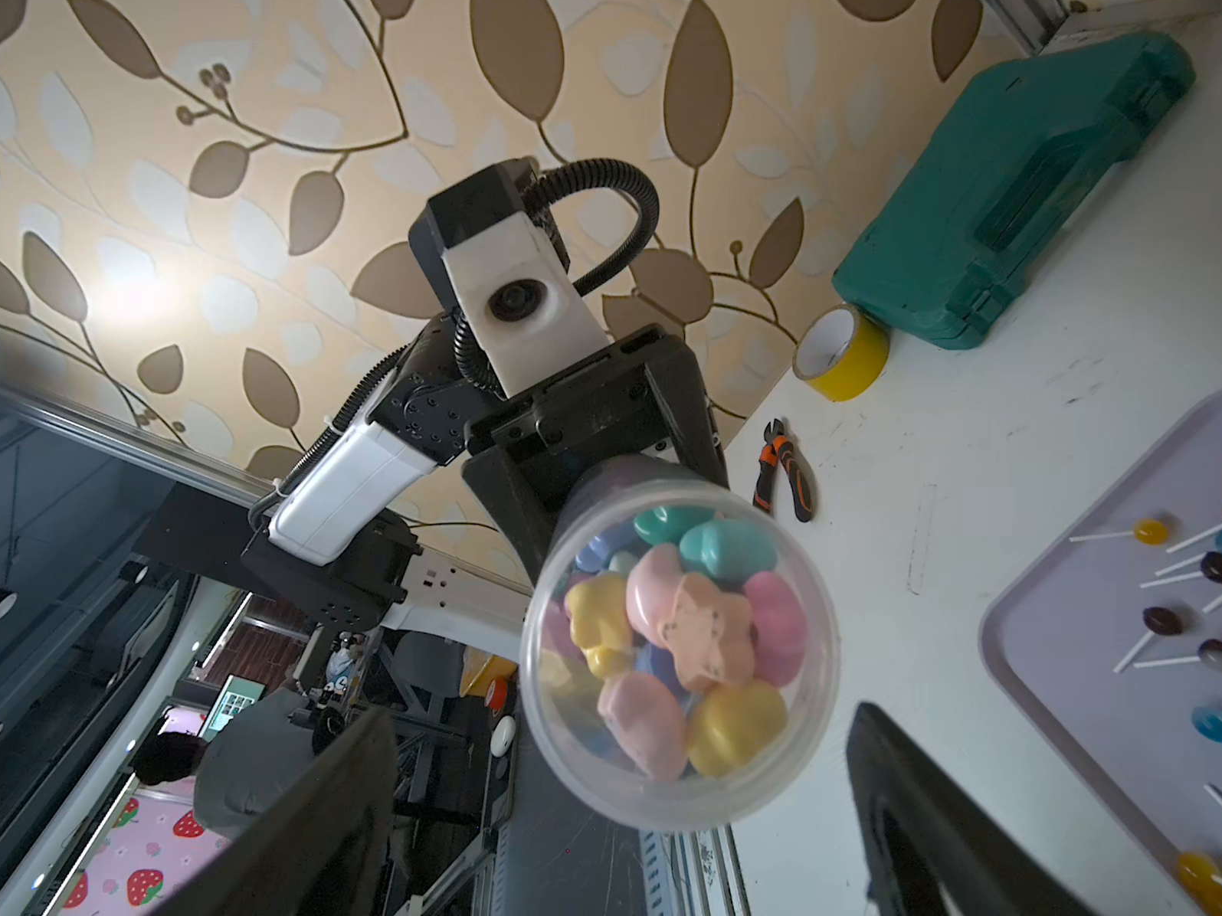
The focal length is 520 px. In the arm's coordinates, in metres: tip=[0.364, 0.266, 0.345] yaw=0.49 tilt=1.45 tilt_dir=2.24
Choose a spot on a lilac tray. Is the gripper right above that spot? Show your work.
Lilac tray: at (1063, 623)
Where the gripper would land: (666, 758)
Error right in the image ≈ 0.006 m
Error up in the image ≈ 0.144 m
Image right, in the arm's axes = (cos(yaw), sin(yaw)) = (cos(0.49), sin(0.49)) = (0.882, 0.471)
Image up, in the arm's axes = (-sin(yaw), cos(yaw)) = (-0.471, 0.882)
Move = error right × image right + error up × image up = 0.006 × (0.882, 0.471) + 0.144 × (-0.471, 0.882) = (-0.063, 0.130) m
New position = tip + move = (0.364, 0.266) + (-0.063, 0.130) = (0.301, 0.396) m
Distance to move = √((-0.063)² + 0.130²) = 0.144 m
Lined up (within 0.02 m)? 0.144 ≥ 0.02, so no
